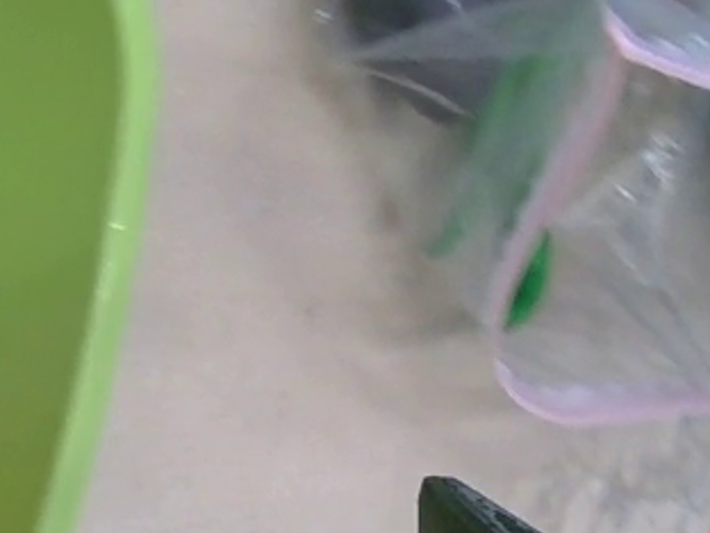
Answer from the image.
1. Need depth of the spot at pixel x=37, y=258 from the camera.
~8.6 in
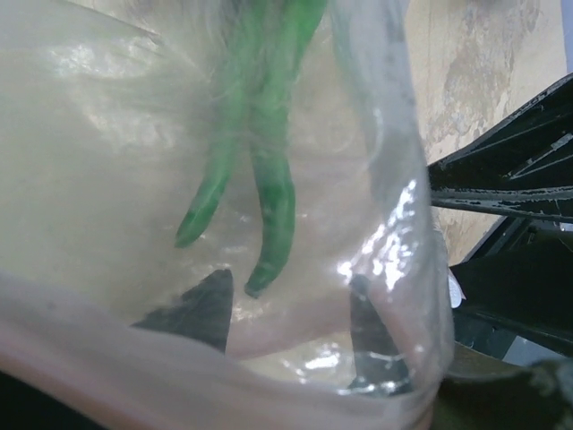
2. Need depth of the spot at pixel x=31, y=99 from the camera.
~6.0 in
